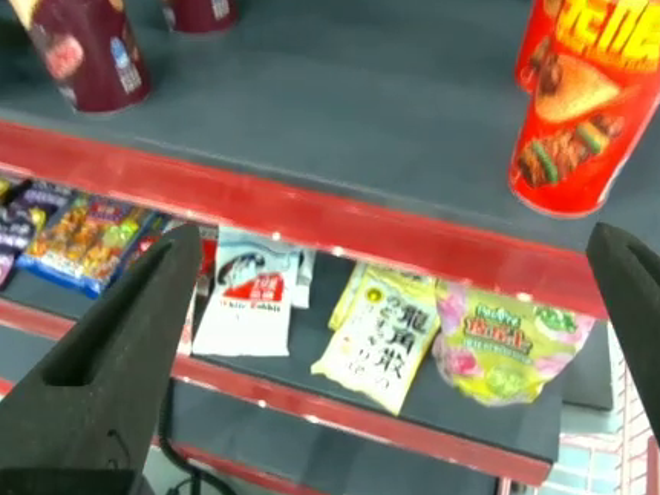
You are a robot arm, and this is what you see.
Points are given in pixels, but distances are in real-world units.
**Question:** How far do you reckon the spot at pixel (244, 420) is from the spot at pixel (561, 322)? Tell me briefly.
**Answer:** About 0.722 m.

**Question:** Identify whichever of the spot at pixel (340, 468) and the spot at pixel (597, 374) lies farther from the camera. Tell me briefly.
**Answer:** Farther: the spot at pixel (597, 374)

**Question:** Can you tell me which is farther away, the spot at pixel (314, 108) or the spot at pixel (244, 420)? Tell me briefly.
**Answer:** That's the spot at pixel (244, 420).

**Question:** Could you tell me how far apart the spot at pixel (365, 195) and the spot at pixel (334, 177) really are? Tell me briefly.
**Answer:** Around 0.025 m.

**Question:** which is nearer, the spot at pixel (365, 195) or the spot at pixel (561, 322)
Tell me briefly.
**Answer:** That would be the spot at pixel (365, 195).

